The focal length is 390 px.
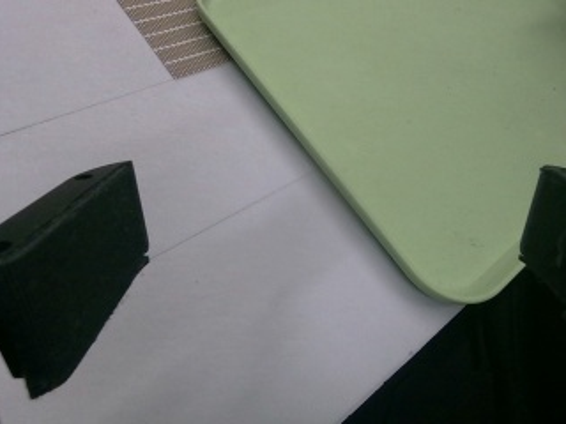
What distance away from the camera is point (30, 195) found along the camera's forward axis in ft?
0.590

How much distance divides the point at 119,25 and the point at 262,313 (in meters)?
0.192

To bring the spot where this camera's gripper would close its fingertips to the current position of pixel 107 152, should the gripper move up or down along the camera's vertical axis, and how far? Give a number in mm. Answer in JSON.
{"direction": "up", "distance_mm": 25}

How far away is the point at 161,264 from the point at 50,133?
89 mm

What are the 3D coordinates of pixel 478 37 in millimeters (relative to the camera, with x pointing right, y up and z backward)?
(160, 143, -303)

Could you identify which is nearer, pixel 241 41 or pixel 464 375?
pixel 464 375

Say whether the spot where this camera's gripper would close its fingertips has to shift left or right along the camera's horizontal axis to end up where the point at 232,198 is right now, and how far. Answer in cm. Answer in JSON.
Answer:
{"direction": "left", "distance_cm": 3.7}

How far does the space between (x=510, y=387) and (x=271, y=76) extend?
0.219 m

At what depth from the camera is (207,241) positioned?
0.186 m

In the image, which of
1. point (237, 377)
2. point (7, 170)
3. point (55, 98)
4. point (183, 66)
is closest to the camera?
point (237, 377)

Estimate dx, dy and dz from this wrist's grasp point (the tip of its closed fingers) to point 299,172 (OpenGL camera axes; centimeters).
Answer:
(-0.2, 1.8, -10.8)

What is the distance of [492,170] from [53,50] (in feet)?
0.889

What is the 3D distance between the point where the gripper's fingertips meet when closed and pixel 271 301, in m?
0.087

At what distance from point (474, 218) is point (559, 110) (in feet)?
0.474

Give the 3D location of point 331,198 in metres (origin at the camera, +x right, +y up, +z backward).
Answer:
(0.027, 0.007, -0.212)

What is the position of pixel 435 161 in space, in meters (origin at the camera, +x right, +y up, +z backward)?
(0.096, 0.032, -0.235)

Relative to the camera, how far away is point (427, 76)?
26.9 centimetres

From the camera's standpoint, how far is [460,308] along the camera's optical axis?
19.6 cm

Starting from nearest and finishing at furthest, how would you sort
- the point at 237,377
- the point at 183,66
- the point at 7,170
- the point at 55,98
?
the point at 237,377 < the point at 7,170 < the point at 55,98 < the point at 183,66

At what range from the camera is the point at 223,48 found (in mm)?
247

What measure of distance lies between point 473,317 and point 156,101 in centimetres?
20.8

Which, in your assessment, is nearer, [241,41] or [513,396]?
[513,396]

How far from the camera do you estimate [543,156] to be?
0.257 m

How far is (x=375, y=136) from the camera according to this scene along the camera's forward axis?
0.235m

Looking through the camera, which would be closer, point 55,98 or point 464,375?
point 464,375

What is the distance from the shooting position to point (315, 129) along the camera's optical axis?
0.746 ft

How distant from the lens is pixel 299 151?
222 millimetres
